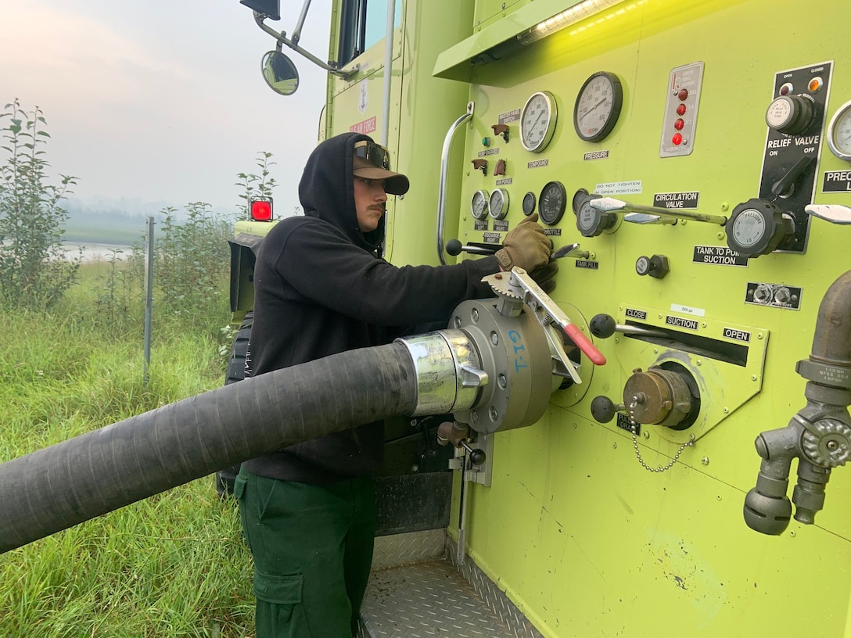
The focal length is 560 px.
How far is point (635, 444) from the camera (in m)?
1.293
